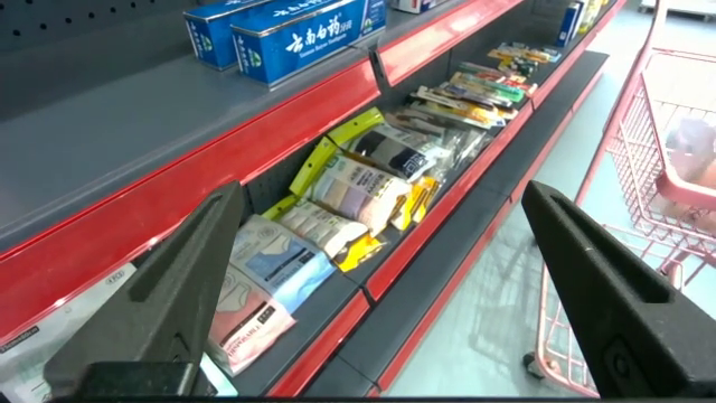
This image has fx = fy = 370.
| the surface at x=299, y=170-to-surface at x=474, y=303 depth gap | 33.4 cm |
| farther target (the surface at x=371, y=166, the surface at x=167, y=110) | The surface at x=371, y=166 |
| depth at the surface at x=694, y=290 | 126.0 cm |
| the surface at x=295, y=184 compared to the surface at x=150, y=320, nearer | The surface at x=150, y=320 |
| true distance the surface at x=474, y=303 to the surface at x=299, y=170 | 73.9 cm |
